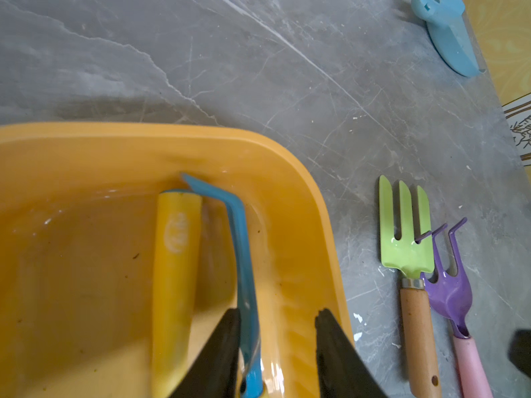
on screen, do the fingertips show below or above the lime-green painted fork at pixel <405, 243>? below
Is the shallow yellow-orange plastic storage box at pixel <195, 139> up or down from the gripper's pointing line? up
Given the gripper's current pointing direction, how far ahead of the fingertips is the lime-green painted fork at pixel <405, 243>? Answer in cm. 12.1
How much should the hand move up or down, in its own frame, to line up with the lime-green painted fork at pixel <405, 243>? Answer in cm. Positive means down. 5.8
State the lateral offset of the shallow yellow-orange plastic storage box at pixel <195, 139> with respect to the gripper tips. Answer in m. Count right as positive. -0.036
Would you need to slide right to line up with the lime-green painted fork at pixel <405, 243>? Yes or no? yes
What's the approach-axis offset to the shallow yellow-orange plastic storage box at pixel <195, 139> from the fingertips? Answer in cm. 4.1
